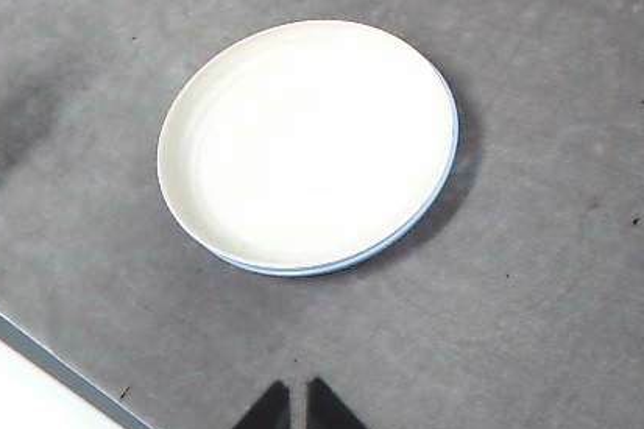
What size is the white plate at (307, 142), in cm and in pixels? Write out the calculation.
Actual size: about 19.6 cm
Edges: (206, 246), (407, 45)
Size in the image = sqrt((407 - 206)^2 + (246 - 45)^2) = 284 px
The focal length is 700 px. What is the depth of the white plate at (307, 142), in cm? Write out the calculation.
Distance from the camera = focal length * actual size / size in the image = 700 * 19.6 / 284 = 48.3 cm
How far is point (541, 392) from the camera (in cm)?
38.2
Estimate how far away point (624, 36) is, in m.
0.479
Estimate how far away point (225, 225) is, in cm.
47.5
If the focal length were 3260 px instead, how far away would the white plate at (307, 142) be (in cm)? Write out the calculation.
Distance from the camera = focal length * actual size / size in the image = 3260 * 19.6 / 284 = 225.0 cm
